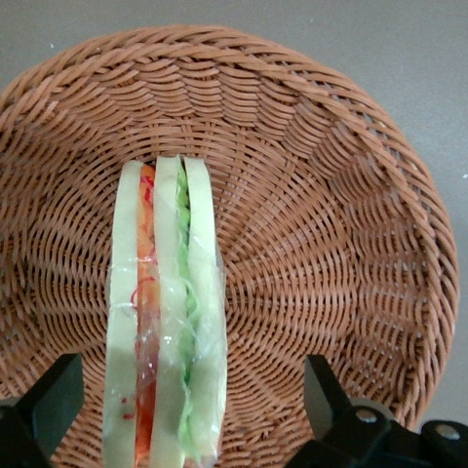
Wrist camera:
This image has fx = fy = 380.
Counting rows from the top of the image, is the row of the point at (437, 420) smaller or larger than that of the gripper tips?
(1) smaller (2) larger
(2) larger
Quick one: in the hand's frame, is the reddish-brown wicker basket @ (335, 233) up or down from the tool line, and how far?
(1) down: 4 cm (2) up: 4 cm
(2) up: 4 cm
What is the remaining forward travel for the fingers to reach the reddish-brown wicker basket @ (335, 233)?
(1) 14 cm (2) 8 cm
(2) 8 cm
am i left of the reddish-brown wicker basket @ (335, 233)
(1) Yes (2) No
(1) Yes
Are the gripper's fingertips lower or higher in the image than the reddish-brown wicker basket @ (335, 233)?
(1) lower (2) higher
(1) lower
